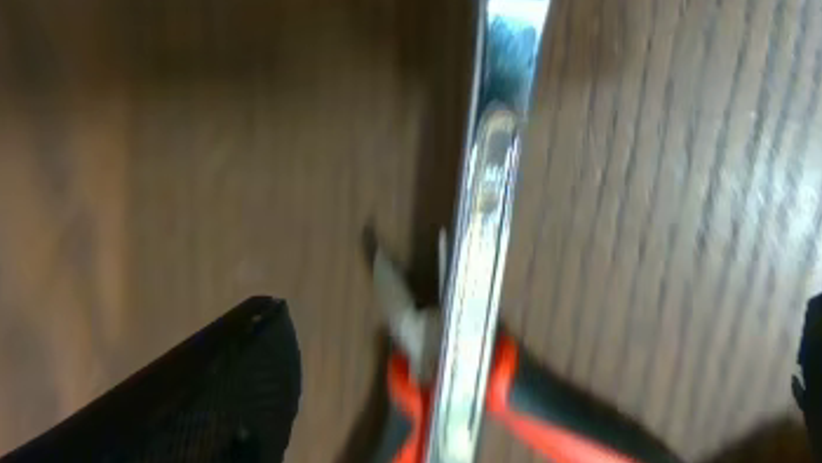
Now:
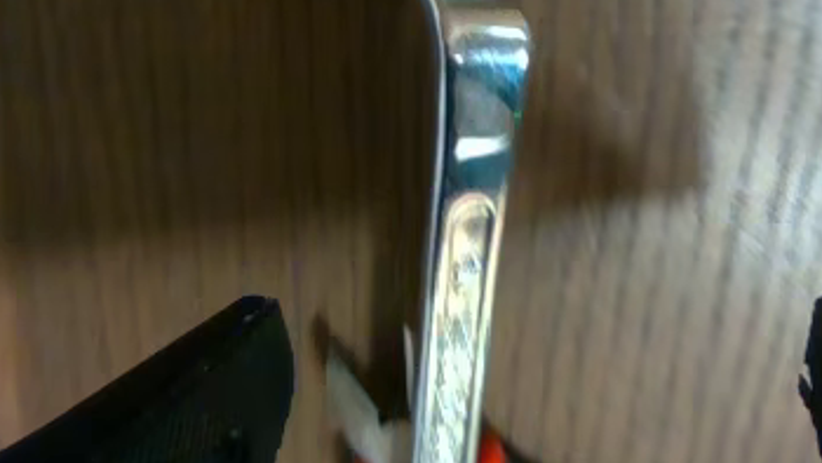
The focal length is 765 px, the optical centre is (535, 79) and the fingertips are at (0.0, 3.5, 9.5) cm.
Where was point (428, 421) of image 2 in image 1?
[452, 331]
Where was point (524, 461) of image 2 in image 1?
[534, 365]
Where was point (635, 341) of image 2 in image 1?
[631, 258]
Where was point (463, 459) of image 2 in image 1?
[479, 368]
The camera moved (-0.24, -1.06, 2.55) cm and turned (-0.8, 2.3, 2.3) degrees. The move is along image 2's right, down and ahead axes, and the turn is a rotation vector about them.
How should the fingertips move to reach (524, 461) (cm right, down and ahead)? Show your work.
In image 1: (534, 365)
Lens distortion: small
Corrected for the turn = (534, 365) rotated by (0.8, -2.3, -2.3) degrees = (515, 353)
Disparity in y = 353 - 461 = -108 px
Pixels from centre = 353 - 79 = 274 px
Depth = (focal length × move down - pixels from centre × move ahead) / disparity = (765 × (-1.06) - 274 × 2.55) / (-108) = (-810.9 - 698.7) / (-108) = -1509.6 / (-108) = 14.0 cm
Right of the camera = (x - centre x) × depth / focal length = (524 - 535) × 14.0 / 765 = -0.2 cm
Down from the camera = (y - centre y) × depth / focal length = (461 - 79) × 14.0 / 765 = 7.0 cm
Offset = (right, down, depth) - fingertips = (-0.2, 7.0, 14.0) - (0.0, 3.5, 9.5) = (-0.2, 3.5, 4.5) cm
If I closed now, would that point be between the fingertips? no
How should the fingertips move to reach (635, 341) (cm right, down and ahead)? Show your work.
In image 1: (631, 258)
Lens distortion: small
Corrected for the turn = (631, 258) rotated by (0.8, -2.3, -2.3) degrees = (607, 243)
Disparity in y = 243 - 341 = -98 px
Pixels from centre = 243 - 79 = 164 px
Depth = (focal length × move down - pixels from centre × move ahead) / disparity = (765 × (-1.06) - 164 × 2.55) / (-98) = (-810.9 - 418.2) / (-98) = -1229.1 / (-98) = 12.5 cm
Right of the camera = (x - centre x) × depth / focal length = (635 - 535) × 12.5 / 765 = 1.6 cm
Down from the camera = (y - centre y) × depth / focal length = (341 - 79) × 12.5 / 765 = 4.3 cm
Offset = (right, down, depth) - fingertips = (1.6, 4.3, 12.5) - (0.0, 3.5, 9.5) = (1.6, 0.8, 3.0) cm
If I closed now, would that point be between the fingertips? no
